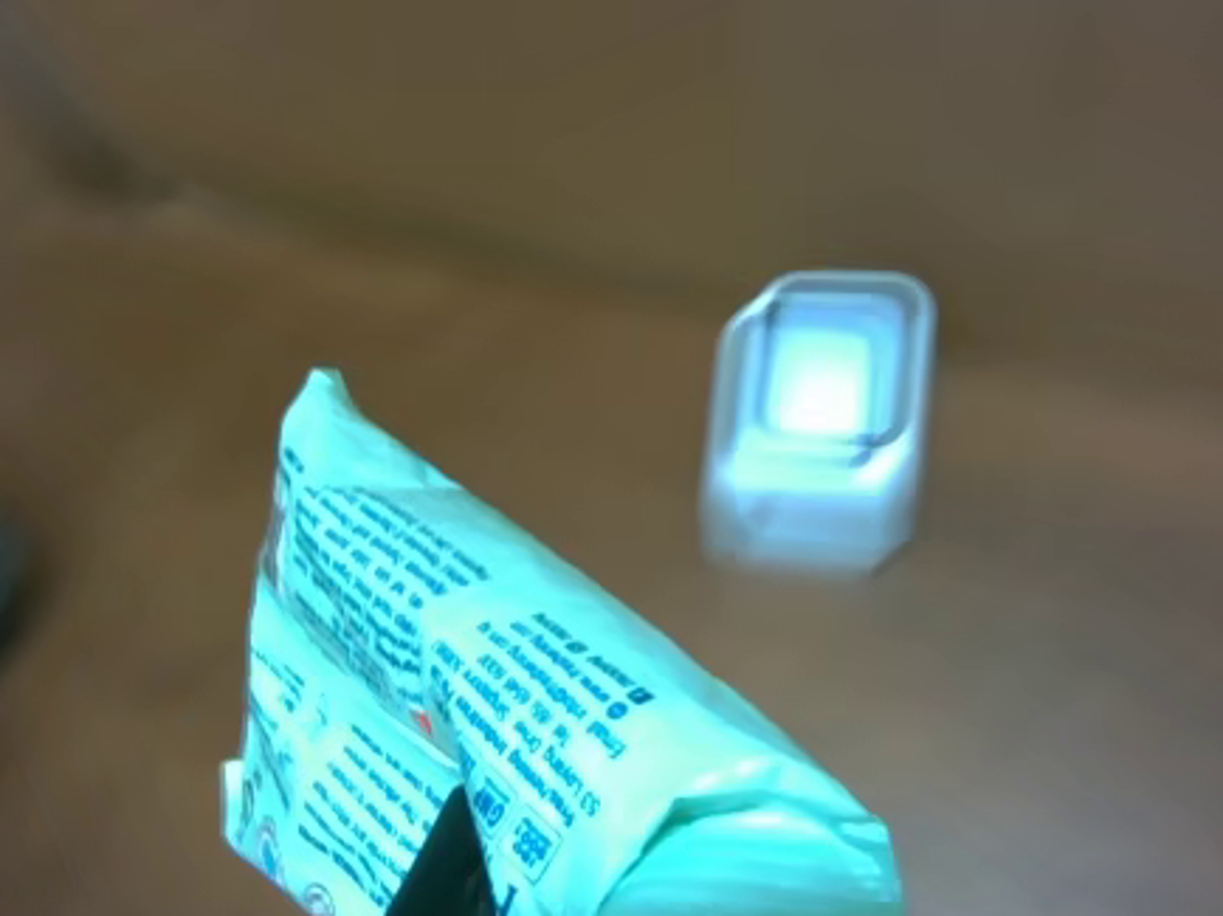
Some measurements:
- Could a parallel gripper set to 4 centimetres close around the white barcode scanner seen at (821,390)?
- no
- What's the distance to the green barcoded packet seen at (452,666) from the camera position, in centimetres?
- about 9.1 centimetres
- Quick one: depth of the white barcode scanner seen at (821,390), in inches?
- about 18.1 inches
